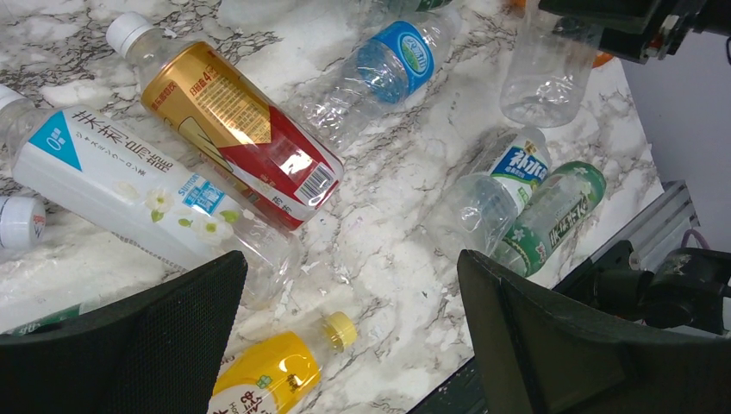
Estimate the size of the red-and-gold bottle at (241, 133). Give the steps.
True span ≈ 18.1 cm
Endpoints: (114, 21), (321, 204)
Span in the image = √((321 − 114)² + (204 − 21)²) = 276 px
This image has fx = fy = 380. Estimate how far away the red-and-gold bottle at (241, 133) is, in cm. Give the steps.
Depth = focal length × true span / span in the image = 380 × 18.1 / 276 = 24.9 cm
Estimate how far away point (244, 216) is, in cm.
25.9
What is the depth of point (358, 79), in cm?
32.1
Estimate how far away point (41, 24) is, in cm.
26.0
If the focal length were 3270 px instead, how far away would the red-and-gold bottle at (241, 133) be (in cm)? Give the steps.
Depth = focal length × true span / span in the image = 3270 × 18.1 / 276 = 214.4 cm
